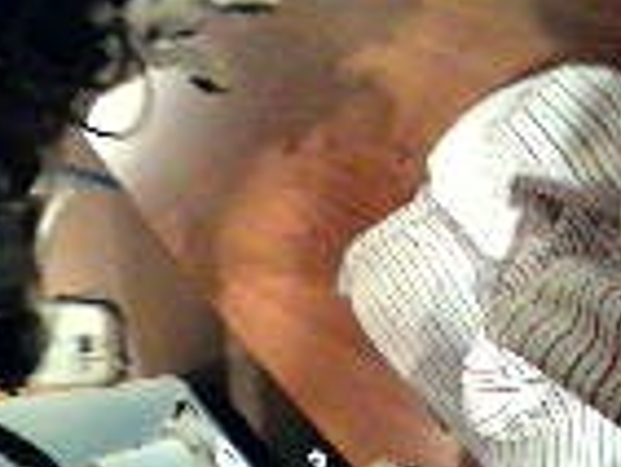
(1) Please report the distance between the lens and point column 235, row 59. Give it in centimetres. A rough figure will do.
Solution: approximately 34 centimetres
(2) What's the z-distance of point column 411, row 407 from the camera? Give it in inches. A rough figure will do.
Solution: approximately 7 inches
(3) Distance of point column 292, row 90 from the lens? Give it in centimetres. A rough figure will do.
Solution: approximately 29 centimetres
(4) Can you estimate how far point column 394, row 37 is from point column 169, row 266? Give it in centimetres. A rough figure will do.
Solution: approximately 144 centimetres
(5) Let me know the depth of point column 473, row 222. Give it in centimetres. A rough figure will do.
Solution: approximately 17 centimetres
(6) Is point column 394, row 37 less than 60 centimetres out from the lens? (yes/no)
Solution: yes
